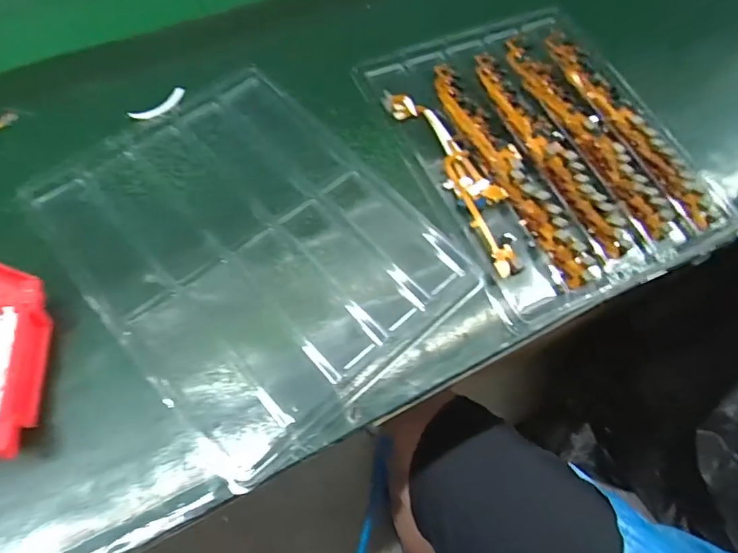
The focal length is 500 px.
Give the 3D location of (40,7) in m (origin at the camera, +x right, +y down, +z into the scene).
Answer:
(-0.315, -0.257, 0.465)

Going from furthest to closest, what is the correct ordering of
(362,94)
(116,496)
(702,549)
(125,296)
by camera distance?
(702,549), (362,94), (125,296), (116,496)

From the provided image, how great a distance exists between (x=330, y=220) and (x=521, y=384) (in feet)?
2.601

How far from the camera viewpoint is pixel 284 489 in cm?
93.1

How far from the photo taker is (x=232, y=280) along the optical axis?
342mm

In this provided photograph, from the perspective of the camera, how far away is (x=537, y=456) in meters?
0.501

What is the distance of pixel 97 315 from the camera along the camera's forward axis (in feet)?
1.039

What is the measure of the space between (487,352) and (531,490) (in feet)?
0.711

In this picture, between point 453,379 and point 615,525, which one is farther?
point 615,525

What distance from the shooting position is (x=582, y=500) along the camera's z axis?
18.54 inches

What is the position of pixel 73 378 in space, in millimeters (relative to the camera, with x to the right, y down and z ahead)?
(-189, 65, 302)

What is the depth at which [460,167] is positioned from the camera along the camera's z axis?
409 mm

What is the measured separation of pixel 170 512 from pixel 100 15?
0.456 metres

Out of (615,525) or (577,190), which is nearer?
(577,190)

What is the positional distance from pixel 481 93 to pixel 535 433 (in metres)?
0.805

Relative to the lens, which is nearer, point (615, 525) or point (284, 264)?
point (284, 264)

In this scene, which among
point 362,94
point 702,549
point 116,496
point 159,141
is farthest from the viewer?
point 702,549

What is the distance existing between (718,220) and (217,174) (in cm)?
40.7

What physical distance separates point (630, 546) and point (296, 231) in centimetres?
39.5

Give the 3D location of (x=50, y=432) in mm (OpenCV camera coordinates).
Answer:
(-196, 96, 287)

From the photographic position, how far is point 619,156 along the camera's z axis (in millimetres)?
431

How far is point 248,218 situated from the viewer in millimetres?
368

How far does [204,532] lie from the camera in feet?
2.866
